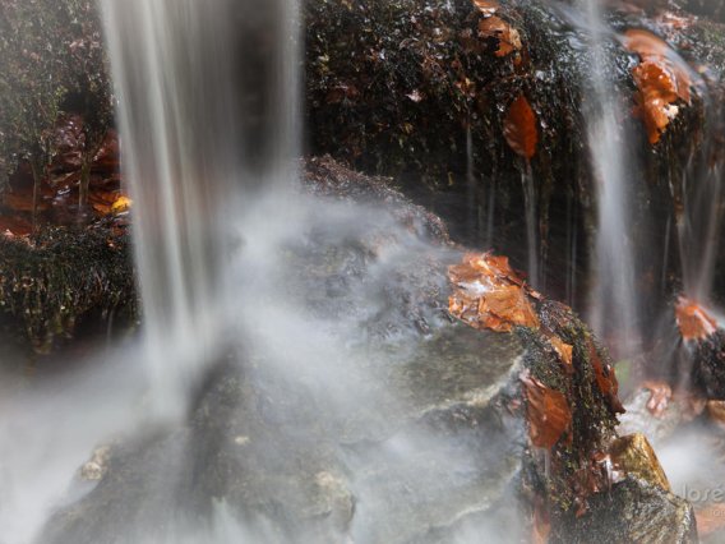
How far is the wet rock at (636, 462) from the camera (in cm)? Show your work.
Edges: (637, 432), (667, 491)
Actual span: about 32.6 cm
Apparent span = sqrt((667 - 637)^2 + (491 - 432)^2) = 66 px
Focal length: about 670 px
Distance from the camera = focal length * actual span / apparent span = 670 * 32.6 / 66 = 330.9 cm
